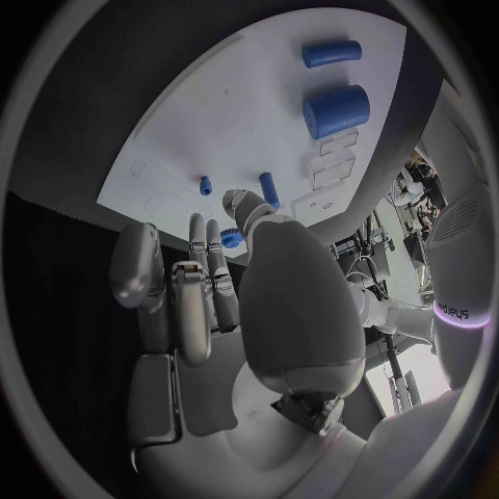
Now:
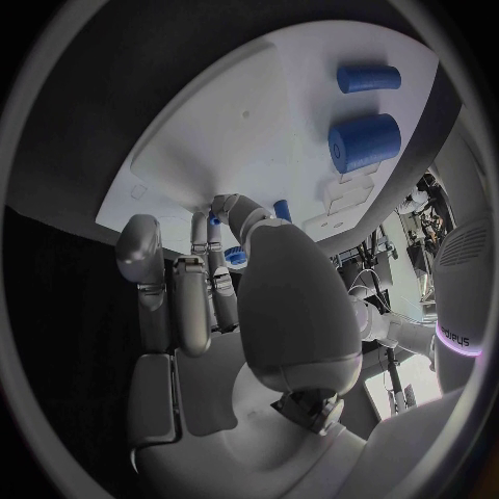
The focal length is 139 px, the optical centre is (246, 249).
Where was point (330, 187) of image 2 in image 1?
[312, 161]
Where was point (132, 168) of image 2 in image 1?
[134, 142]
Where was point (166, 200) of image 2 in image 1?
[162, 176]
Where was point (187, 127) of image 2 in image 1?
[180, 105]
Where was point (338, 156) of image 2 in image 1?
[311, 124]
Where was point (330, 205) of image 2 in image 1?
[313, 179]
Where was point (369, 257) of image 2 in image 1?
[365, 246]
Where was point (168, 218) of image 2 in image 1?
[166, 196]
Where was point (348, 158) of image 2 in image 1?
[318, 123]
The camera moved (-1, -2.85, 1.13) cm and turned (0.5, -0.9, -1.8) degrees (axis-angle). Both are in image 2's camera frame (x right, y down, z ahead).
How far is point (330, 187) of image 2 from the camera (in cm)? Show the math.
In image 1: (312, 161)
Lens distortion: too large to triangulate
Depth ≈ 14.9 cm
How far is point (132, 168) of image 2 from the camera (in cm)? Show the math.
In image 1: (134, 142)
Lens distortion: too large to triangulate
Depth ≈ 7.2 cm
